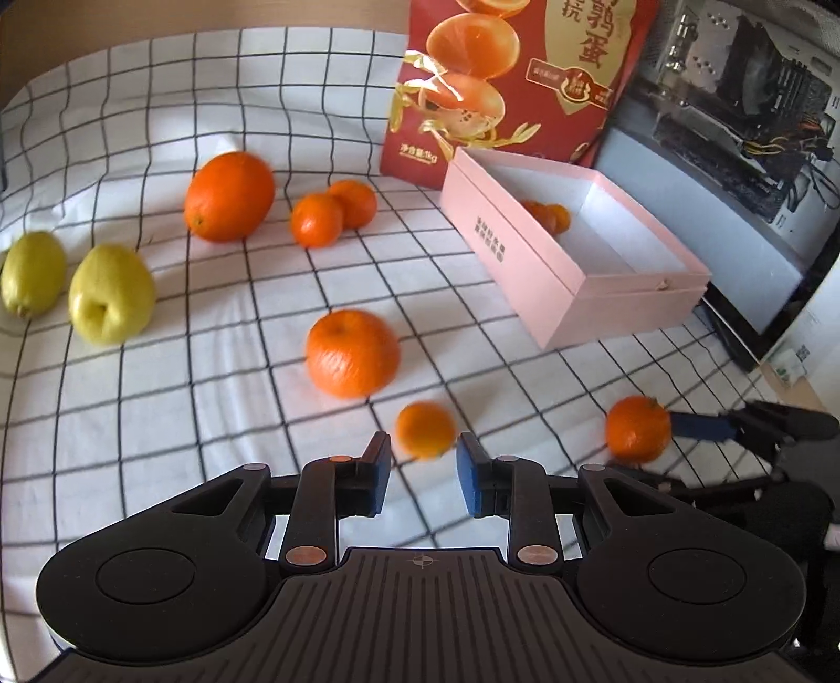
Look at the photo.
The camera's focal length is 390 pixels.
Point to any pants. No pants in view, so I can't say.
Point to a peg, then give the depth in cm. This image doesn't seem to have a peg in it.
The small mandarin near (426, 430) width? Tell me briefly. I'd say 3.1 cm.
